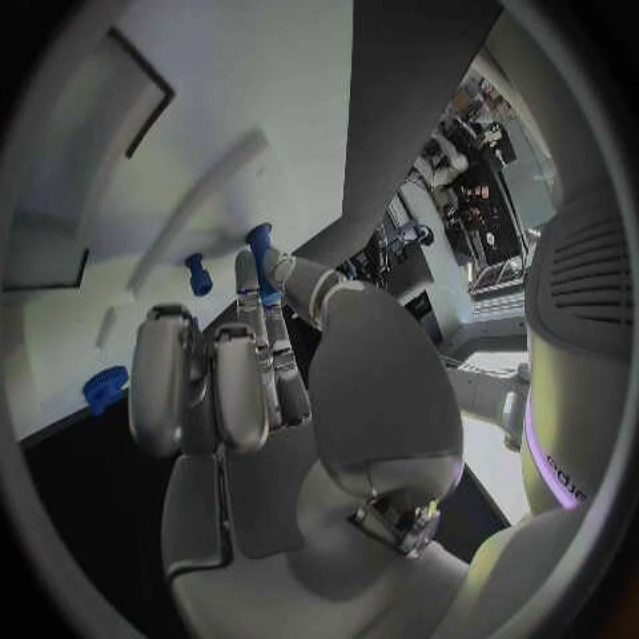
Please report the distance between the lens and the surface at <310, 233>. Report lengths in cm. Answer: 21.0 cm
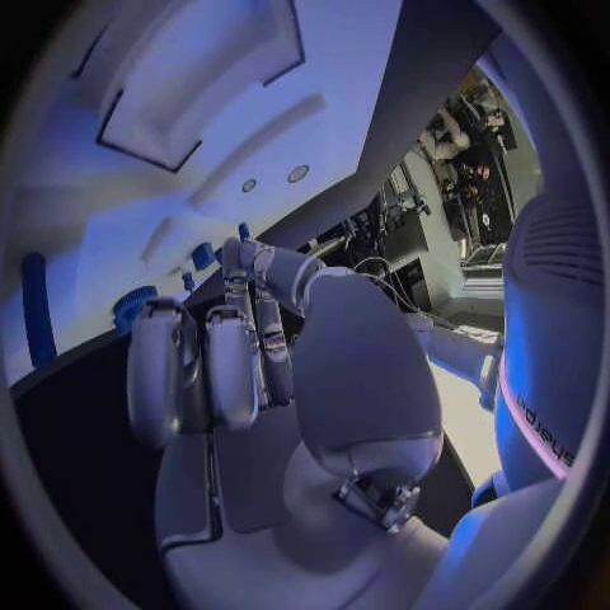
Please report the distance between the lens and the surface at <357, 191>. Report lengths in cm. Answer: 33.5 cm
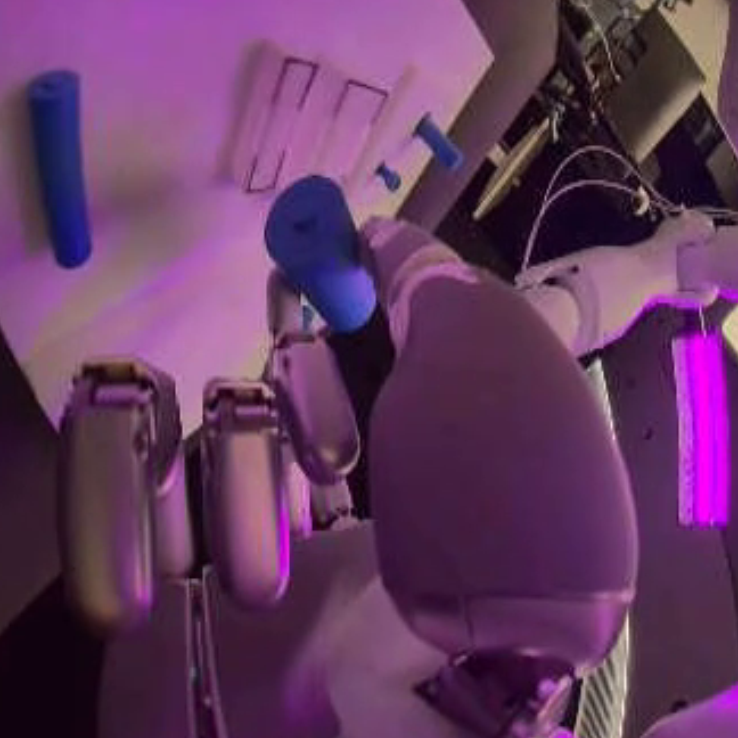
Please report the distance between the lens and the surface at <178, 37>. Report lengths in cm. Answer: 6.1 cm
